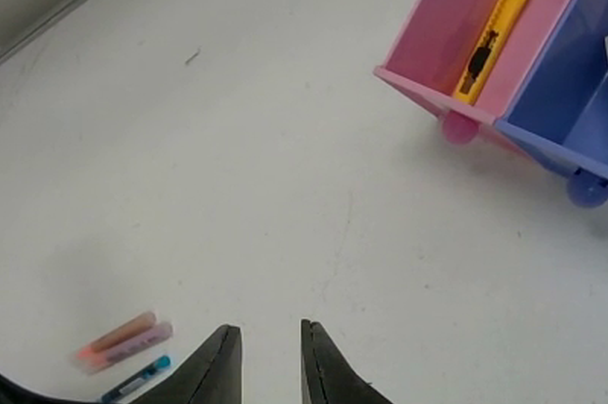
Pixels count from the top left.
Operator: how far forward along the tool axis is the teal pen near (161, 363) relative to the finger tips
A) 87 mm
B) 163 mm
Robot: B) 163 mm
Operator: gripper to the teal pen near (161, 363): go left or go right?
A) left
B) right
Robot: A) left
